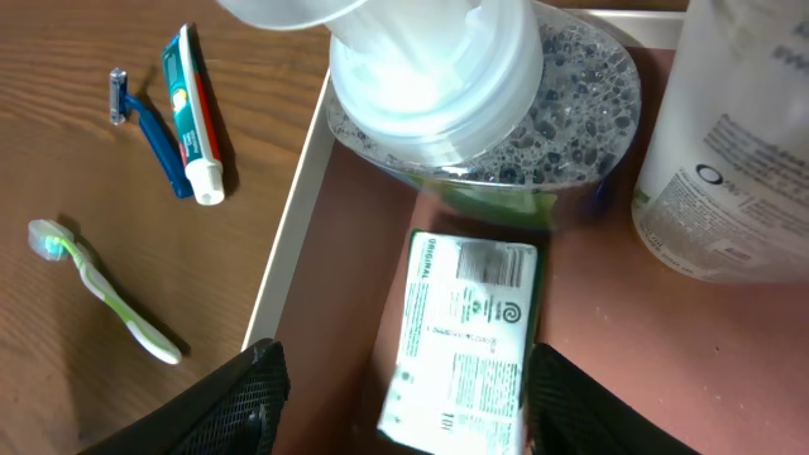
Input: Is the teal toothpaste tube at pixel (183, 82) less than 4.2 cm in width? True or false?
Output: true
Input: Please say which way the teal toothpaste tube at pixel (183, 82) must be moved horizontally for it to be centred in this photo.
Output: right
Input: what move in the camera's directions, left/right, up/down and forward/back, gets the teal toothpaste tube at pixel (183, 82) to where the blue razor at pixel (124, 101) is? [cm]
Output: left 5.9 cm, then down 0.4 cm, then forward 2.8 cm
